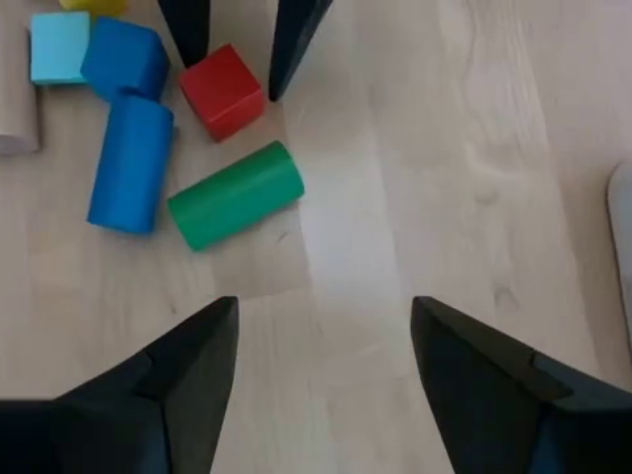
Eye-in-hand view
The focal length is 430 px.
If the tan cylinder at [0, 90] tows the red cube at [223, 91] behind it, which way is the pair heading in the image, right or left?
left
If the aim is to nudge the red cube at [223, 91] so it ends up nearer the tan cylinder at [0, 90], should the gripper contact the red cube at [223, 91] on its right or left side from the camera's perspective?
right
